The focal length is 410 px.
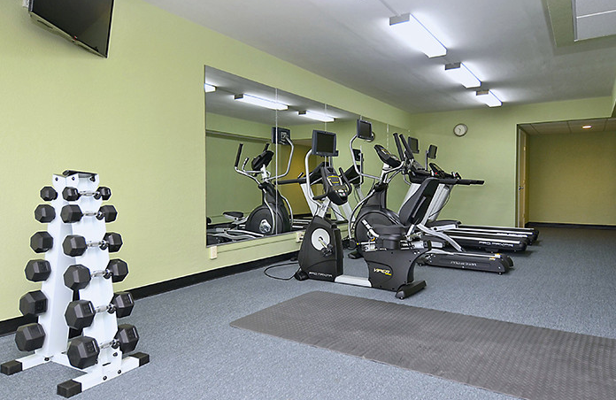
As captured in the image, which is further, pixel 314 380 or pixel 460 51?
pixel 460 51

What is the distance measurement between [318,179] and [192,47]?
2.08m

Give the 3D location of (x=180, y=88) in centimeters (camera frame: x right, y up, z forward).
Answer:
(-127, 112, 409)

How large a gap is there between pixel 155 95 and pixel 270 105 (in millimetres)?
1791

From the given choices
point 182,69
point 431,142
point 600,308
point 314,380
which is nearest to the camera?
point 314,380

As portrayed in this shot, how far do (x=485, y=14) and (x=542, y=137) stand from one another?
8393 mm

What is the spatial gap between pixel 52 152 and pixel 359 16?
116 inches

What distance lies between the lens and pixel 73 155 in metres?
3.19

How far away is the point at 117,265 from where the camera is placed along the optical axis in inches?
90.9

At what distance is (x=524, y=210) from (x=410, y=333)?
344 inches

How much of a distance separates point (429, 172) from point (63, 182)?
4.17 meters

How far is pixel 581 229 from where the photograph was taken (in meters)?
10.2

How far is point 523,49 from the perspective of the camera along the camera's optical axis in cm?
502

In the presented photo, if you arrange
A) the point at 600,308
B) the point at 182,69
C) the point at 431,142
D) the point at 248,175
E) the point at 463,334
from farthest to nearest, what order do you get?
the point at 431,142, the point at 248,175, the point at 182,69, the point at 600,308, the point at 463,334

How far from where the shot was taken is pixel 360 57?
5327 mm

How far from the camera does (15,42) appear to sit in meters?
2.85

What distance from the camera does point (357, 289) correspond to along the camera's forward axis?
409 cm

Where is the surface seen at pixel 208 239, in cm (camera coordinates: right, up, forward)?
(-107, -42, 445)

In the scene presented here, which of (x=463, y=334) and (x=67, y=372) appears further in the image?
(x=463, y=334)

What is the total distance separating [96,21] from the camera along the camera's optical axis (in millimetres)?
3081

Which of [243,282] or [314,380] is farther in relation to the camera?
[243,282]

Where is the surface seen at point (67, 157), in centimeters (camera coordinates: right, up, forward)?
(-185, 32, 316)

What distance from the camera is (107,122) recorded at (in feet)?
11.3
